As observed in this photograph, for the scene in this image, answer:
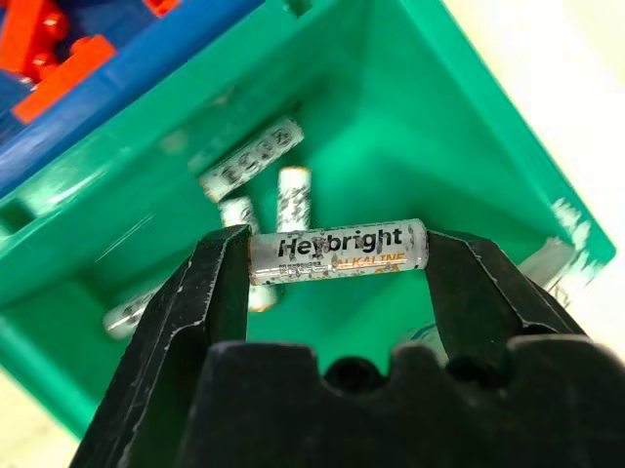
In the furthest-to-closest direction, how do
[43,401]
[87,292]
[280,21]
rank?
[87,292] → [43,401] → [280,21]

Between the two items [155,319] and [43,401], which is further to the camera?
[43,401]

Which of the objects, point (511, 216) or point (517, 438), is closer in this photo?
point (517, 438)

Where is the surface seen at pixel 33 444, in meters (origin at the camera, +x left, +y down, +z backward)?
(0.107, 0.082, -0.147)

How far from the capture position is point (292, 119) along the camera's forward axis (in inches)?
6.28

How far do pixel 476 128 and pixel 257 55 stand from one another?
60 millimetres

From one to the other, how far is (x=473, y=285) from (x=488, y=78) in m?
0.056

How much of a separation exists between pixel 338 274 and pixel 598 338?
0.154 m

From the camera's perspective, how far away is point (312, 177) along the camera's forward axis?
165mm

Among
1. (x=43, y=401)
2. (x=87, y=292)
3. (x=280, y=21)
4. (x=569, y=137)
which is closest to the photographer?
(x=280, y=21)

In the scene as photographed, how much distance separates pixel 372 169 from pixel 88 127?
106 mm

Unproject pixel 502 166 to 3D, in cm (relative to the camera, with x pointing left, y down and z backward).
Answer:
(-5.4, -1.8, -10.6)

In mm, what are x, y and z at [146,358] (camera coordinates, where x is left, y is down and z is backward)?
(25, 20, -60)

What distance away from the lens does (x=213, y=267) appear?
7.6cm

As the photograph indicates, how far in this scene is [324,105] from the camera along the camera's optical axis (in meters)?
0.163

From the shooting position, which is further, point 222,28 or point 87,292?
point 87,292

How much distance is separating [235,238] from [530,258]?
3.21 inches

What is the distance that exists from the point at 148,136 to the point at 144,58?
0.079 feet

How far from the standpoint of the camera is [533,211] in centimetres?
10.8

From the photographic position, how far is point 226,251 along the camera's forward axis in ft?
0.282

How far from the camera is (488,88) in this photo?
0.324ft

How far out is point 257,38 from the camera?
0.291ft

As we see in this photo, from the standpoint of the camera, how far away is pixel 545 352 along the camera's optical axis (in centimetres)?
5.9
